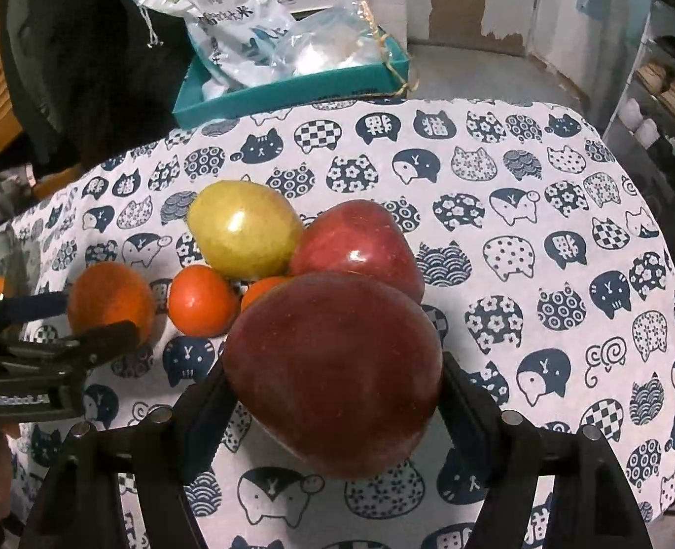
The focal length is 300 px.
Which is nearer to us in this shot, the point at x=218, y=318 or the point at x=421, y=170?
A: the point at x=421, y=170
B: the point at x=218, y=318
B
Which is nearer to us in this shot, the point at x=345, y=174 or the point at x=353, y=499?
A: the point at x=345, y=174
B: the point at x=353, y=499
B
Which is nearer to us in this shot, the point at x=382, y=76 or the point at x=286, y=202?
A: the point at x=382, y=76
B: the point at x=286, y=202
B
Quick one: depth of the point at x=306, y=455?
A: 22 mm
B: 79 mm
C: 41 mm
D: 152 mm
B
Distance from the point at x=421, y=170 to the point at x=286, y=202?
A: 193 mm
B: 120 mm
B
